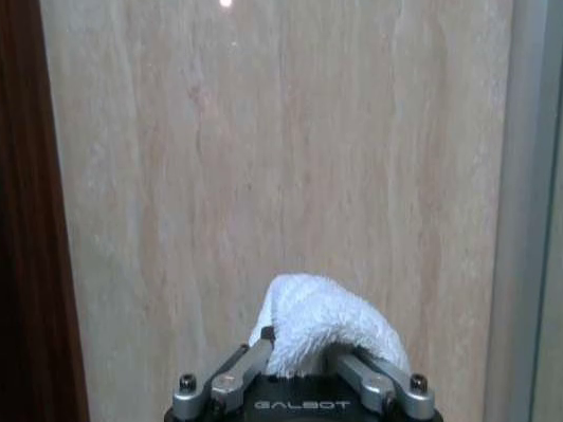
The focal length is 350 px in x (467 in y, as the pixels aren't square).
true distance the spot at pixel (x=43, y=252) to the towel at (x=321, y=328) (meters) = 0.34
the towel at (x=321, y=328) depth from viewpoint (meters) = 0.15
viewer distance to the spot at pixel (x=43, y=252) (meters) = 0.35
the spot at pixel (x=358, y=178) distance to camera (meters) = 0.38
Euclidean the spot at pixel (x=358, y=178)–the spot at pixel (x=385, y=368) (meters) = 0.26
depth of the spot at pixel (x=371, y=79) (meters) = 0.37
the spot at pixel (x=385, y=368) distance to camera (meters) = 0.14
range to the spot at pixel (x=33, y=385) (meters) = 0.37
